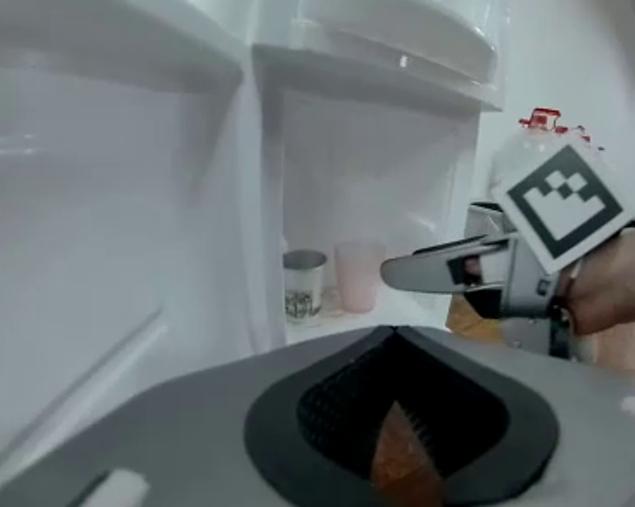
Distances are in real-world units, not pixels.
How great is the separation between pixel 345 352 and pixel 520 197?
13.0 cm

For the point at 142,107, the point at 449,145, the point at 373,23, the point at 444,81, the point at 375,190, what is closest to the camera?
the point at 142,107

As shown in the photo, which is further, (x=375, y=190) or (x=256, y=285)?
(x=375, y=190)

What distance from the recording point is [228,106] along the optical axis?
0.506 ft

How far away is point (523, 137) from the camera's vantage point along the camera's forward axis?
0.705m

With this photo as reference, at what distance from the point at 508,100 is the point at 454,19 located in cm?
99.9

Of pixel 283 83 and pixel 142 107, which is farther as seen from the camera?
pixel 283 83

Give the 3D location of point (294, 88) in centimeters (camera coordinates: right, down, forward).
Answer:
(-2.4, -13.5, 19.0)

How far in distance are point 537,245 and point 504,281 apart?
0.031 metres

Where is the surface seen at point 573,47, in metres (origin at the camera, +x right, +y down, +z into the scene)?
(1.520, -1.198, 0.772)

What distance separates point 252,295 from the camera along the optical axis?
226 millimetres

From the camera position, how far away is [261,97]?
171 millimetres

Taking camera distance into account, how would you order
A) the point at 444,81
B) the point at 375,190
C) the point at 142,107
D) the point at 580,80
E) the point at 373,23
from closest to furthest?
the point at 142,107 → the point at 373,23 → the point at 444,81 → the point at 375,190 → the point at 580,80

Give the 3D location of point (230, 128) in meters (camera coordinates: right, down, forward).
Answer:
(-0.061, -0.081, 0.161)

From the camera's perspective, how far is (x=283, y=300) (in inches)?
11.07

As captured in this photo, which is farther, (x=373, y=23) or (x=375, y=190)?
(x=375, y=190)

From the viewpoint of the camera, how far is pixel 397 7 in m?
0.130

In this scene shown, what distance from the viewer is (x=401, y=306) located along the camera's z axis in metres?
0.424

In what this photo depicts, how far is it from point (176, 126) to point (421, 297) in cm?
40.3

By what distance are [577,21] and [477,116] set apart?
6.256ft

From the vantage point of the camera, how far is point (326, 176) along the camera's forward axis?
41.5cm

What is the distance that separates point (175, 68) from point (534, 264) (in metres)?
0.235

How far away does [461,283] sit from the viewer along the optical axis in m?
0.163
